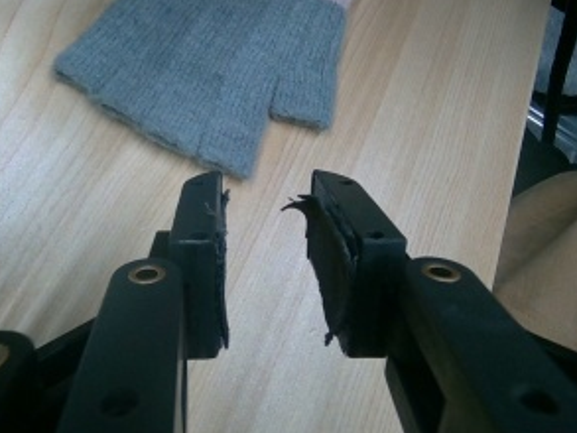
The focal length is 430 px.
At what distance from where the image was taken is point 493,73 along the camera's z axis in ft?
0.84

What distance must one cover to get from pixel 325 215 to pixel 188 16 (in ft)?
0.49

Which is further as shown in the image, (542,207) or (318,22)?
(542,207)

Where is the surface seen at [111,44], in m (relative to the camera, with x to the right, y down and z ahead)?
(-0.077, -0.075, 0.178)

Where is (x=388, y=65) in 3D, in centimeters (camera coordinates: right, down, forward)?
(5.2, -7.9, 23.2)

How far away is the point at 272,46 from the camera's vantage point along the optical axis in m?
0.21

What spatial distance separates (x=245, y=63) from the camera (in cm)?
20.0

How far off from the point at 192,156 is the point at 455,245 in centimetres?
12.9

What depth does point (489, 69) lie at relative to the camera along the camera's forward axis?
0.843 ft

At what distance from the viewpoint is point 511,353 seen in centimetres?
6.1

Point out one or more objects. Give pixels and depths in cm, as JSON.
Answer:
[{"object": "wooden table", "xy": [430, 107], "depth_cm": 23.2}]

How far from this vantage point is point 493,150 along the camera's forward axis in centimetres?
23.8

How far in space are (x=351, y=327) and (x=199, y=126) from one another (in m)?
0.12

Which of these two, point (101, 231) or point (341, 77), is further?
point (341, 77)

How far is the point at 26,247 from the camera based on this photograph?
14.4cm

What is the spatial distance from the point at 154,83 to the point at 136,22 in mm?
33

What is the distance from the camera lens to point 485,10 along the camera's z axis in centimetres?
27.3

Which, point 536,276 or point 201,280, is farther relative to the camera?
point 536,276
